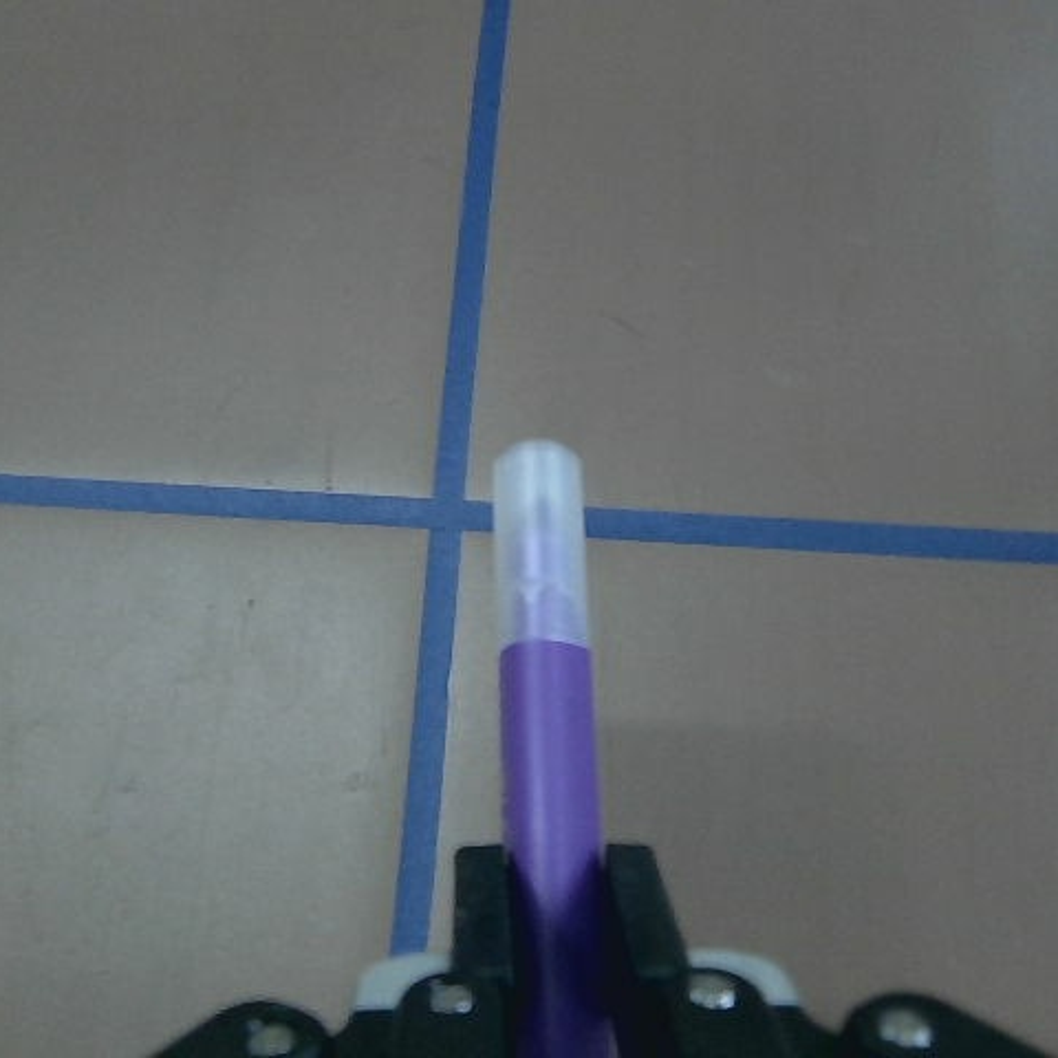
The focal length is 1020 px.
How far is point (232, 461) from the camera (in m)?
0.327
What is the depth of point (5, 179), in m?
0.370
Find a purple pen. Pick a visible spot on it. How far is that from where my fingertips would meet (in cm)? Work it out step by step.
Where the fingertips would meet: pixel (564, 899), depth: about 16.0 cm
Purple pen: pixel (541, 578), depth: about 17.7 cm
Forward = object depth - fingertip depth = 17.7 - 16.0 = 1.7 cm
Right of the fingertips: about -0.3 cm
Down from the fingertips: about -5.0 cm
Distance = sqrt(forward^2 + right^2 + down^2) = sqrt(1.7^2 + (-0.3)^2 + (-5.0)^2) = 5.3 cm
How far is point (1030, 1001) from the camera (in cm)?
26.2
